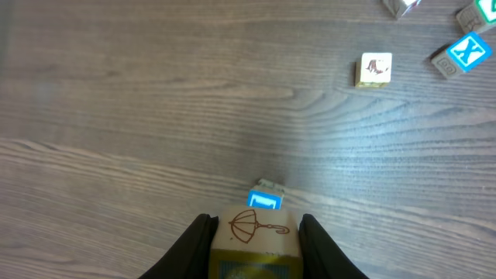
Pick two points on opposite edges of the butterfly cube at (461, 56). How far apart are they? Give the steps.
True span ≈ 3.0 cm
Edges: (453, 44), (471, 69)
Span in the image = √((471 - 453)² + (69 - 44)²) = 31 px
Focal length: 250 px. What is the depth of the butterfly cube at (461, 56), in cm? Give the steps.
Depth = focal length × true span / span in the image = 250 × 3.0 / 31 = 24.2 cm
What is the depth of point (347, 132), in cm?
30.0
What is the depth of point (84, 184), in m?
0.369
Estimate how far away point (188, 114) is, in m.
0.340
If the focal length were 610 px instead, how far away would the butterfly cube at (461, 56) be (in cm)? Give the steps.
Depth = focal length × true span / span in the image = 610 × 3.0 / 31 = 59.0 cm
